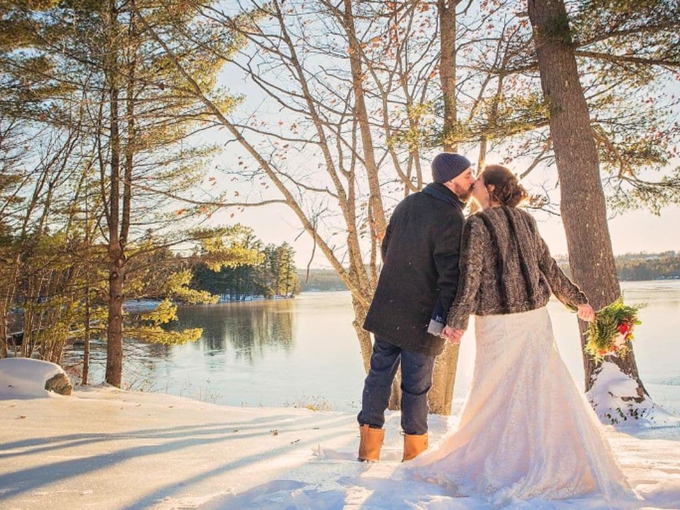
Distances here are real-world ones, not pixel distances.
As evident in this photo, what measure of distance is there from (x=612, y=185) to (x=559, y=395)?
683cm

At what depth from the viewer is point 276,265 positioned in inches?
2622

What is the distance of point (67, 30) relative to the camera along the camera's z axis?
354 inches

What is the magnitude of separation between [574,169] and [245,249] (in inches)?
322

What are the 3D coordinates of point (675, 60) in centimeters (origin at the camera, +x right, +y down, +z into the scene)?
(373, -216, 677)

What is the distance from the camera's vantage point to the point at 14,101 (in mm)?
10678

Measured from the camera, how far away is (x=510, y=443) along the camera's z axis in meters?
3.01

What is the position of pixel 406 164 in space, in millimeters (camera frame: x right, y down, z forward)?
(1054, -1431, 9684)

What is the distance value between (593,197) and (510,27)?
334 centimetres

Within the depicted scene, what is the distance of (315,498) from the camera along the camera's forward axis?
264 centimetres

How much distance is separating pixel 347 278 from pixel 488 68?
3.38 meters

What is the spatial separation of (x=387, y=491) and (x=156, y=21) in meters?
8.49

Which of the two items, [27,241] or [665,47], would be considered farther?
[27,241]

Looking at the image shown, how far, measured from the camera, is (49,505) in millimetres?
2628

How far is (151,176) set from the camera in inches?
511

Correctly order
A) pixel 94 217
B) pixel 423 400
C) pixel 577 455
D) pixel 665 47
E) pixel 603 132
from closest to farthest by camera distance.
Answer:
pixel 577 455
pixel 423 400
pixel 665 47
pixel 603 132
pixel 94 217

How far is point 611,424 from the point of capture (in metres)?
5.64

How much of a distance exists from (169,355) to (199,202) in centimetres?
1916

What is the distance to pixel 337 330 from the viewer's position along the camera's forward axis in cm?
3441

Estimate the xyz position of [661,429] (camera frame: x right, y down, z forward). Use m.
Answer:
(2.75, 1.49, 5.19)

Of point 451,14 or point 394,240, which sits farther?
point 451,14

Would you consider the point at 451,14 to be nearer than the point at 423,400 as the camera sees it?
No

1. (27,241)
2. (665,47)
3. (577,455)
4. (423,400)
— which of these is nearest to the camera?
(577,455)
